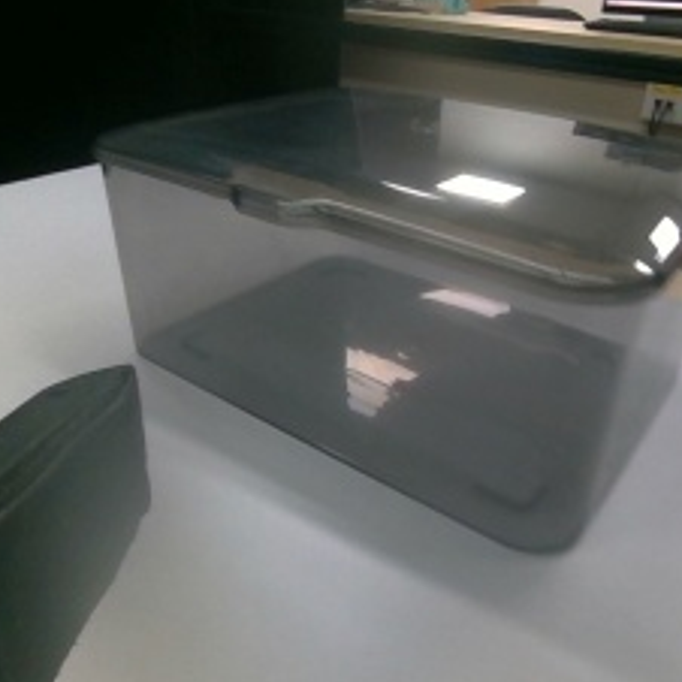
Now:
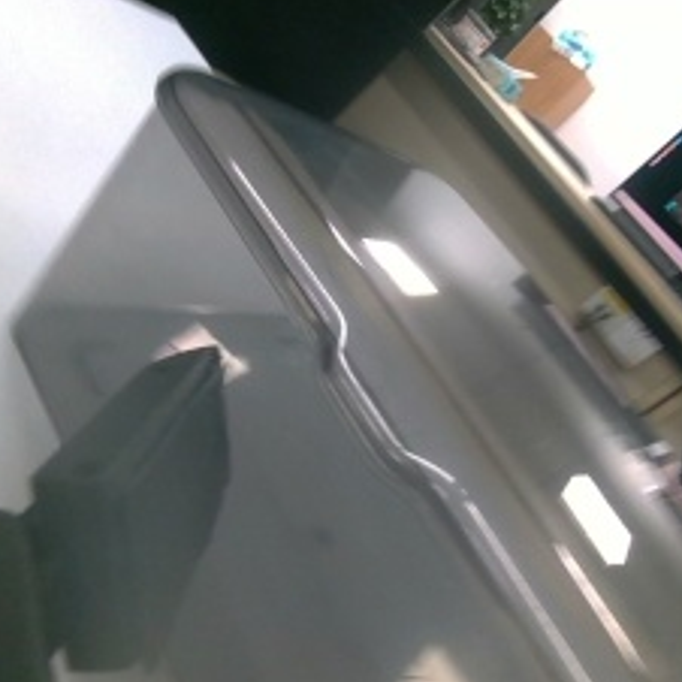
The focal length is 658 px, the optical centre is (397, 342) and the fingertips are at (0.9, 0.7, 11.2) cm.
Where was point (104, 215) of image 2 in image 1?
[129, 250]
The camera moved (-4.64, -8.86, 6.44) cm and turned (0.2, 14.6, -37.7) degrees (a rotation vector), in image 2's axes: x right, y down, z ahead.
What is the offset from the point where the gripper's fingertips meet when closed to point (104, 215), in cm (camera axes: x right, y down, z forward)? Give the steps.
Match in image 1: (129, 250)
Lens distortion: small
Corrected for the turn = (129, 250) rotated by (-0.2, -14.6, 37.7) degrees = (55, 19)
Shift in y = 19 − 215 = -196 px
Pixels from centre = 19 − 342 = -323 px
Depth = (focal length × move down − pixels from centre × move ahead) / shift = (658 × (-8.86) − (-323) × 6.44) / (-196) = (-5829.88 − (-2080.12)) / (-196) = -3749.76 / (-196) = 19.1 cm
Right of the camera = (x − centre x) × depth / focal length = (104 − 397) × 19.1 / 658 = -8.5 cm
Down from the camera = (y − centre y) × depth / focal length = (215 − 342) × 19.1 / 658 = -3.7 cm
From the fingertips = (right, down, depth) − fingertips = (-8.5, -3.7, 19.1) − (0.9, 0.7, 11.2) = (-9.4, -4.4, 7.9) cm
Between the fingers? no
